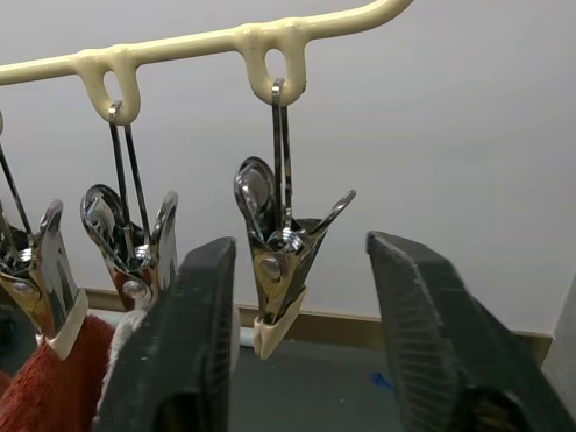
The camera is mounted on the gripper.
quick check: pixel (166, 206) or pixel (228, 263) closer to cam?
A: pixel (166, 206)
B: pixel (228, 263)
B: pixel (228, 263)
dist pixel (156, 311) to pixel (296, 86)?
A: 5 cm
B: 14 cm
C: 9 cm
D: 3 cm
C: 9 cm
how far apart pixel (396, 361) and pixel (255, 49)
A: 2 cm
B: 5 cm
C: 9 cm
C: 9 cm
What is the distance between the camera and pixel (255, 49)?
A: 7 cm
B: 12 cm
B: 12 cm
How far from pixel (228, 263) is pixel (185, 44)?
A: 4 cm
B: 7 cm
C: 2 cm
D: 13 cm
B: 7 cm
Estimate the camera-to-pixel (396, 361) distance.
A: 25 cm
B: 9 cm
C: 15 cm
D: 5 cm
B: 9 cm
